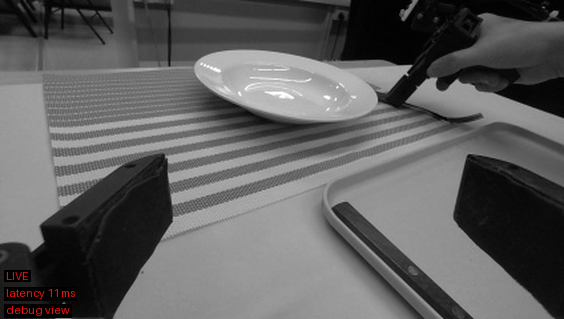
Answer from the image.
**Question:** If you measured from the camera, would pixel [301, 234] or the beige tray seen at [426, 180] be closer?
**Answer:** Pixel [301, 234]

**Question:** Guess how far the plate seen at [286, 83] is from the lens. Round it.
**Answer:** 40 centimeters

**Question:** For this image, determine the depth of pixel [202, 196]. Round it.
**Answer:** 20 centimeters

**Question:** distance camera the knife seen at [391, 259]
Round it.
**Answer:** 17 centimeters

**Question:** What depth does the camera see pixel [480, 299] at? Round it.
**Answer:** 17 centimeters

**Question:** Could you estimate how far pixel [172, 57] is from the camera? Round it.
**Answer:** 141 centimeters

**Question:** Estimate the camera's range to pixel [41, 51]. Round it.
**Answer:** 222 centimeters

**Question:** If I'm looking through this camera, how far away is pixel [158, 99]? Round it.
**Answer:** 32 centimeters

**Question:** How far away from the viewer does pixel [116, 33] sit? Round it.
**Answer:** 165 centimeters

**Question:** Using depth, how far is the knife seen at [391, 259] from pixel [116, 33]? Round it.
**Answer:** 196 centimeters

